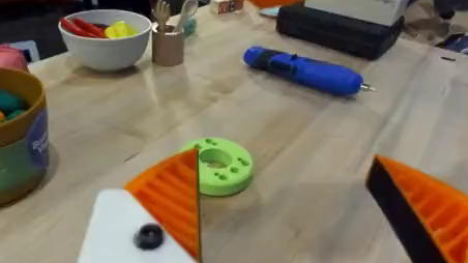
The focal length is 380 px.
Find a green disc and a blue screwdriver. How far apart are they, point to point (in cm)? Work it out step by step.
Green disc: at (225, 158), depth ~ 45.0 cm
Blue screwdriver: at (330, 78), depth ~ 60.4 cm
Offset across the image ~ 22.0 cm
Depth offset = 60.4 - 45.0 = 15.4 cm
Straight-line distance = sqrt(offset across the image**2 + depth offset**2) = sqrt(22.0**2 + 15.4**2) = 26.9 cm
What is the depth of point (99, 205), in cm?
14.4
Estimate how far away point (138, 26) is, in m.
0.673
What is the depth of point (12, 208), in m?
0.383
